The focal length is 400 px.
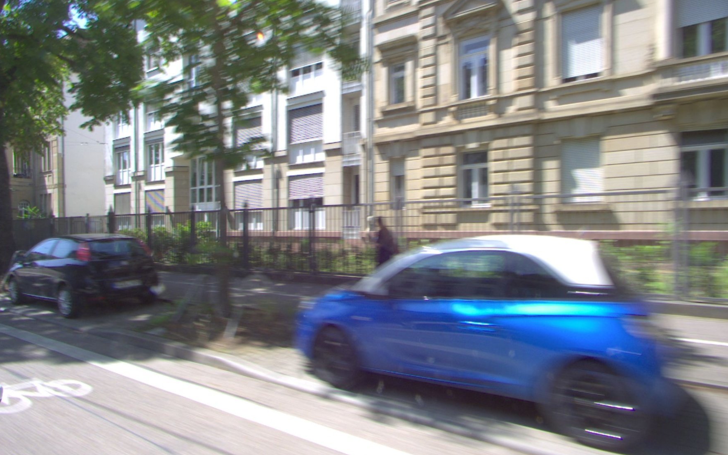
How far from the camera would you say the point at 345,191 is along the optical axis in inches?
686

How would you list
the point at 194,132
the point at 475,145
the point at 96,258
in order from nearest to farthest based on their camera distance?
the point at 194,132 → the point at 96,258 → the point at 475,145

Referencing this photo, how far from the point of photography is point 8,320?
283 inches

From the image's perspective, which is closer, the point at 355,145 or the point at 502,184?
the point at 502,184

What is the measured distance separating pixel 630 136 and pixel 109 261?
1358 centimetres

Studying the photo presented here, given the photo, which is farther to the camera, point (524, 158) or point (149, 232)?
point (149, 232)

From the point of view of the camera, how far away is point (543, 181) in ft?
42.7

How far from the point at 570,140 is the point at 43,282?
14217 millimetres

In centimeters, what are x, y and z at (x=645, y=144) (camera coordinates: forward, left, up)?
(1159, -802, 229)

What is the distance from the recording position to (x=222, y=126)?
20.3 ft

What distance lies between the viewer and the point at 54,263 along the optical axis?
24.9 ft

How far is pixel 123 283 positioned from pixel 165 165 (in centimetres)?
1843

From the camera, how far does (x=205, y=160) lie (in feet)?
20.3

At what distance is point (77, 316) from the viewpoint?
24.3ft

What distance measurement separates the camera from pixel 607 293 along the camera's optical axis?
3.05 metres

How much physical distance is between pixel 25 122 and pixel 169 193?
37.5ft

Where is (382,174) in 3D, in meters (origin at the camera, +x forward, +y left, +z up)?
(16.22, -0.75, 2.04)

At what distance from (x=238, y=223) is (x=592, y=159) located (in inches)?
633

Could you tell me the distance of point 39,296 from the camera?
8.44m

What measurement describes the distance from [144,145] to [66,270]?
67.4 feet

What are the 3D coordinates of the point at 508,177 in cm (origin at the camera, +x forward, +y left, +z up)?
(1344, -477, 160)

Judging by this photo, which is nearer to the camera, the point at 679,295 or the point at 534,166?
the point at 679,295

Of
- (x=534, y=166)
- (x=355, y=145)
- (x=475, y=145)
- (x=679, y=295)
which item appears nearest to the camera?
(x=679, y=295)
